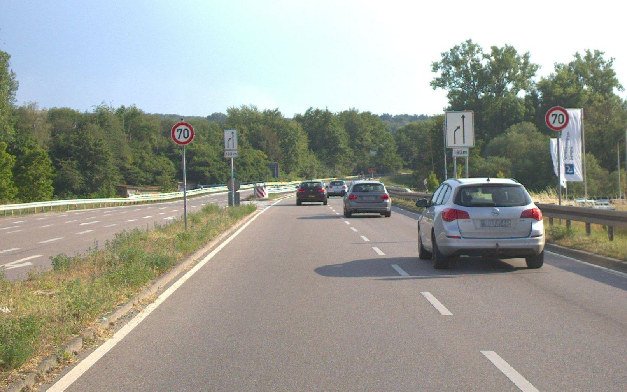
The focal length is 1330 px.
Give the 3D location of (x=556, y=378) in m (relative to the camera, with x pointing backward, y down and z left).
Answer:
(-10.19, 1.38, -1.86)

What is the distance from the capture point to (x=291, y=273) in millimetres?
21502

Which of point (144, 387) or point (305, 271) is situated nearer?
point (144, 387)

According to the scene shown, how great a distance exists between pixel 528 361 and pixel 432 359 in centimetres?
81

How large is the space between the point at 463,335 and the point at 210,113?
22098 mm

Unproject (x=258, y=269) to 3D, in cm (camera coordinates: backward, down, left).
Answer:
(-2274, 124, 94)

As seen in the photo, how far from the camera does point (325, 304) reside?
16152mm

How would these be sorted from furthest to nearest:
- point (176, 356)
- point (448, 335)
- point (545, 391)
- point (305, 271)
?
1. point (305, 271)
2. point (448, 335)
3. point (176, 356)
4. point (545, 391)

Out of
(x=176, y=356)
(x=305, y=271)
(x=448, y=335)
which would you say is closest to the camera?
(x=176, y=356)

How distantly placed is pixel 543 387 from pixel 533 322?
4425 mm

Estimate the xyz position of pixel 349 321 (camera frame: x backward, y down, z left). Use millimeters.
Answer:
(-14354, 1341, -385)

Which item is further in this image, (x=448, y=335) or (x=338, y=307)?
(x=338, y=307)

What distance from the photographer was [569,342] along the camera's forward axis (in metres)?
12.5

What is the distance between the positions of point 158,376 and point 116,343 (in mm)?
1984

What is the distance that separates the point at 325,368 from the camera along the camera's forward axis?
10798 mm

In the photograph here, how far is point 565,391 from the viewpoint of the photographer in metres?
9.52

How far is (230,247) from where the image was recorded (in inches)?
1163

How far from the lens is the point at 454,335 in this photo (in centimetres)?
1299

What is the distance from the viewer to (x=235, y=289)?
18377 mm

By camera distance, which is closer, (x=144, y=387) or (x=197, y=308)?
(x=144, y=387)

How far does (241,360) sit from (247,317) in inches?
138

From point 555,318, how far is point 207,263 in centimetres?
1049

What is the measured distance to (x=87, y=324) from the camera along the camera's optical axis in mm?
12456
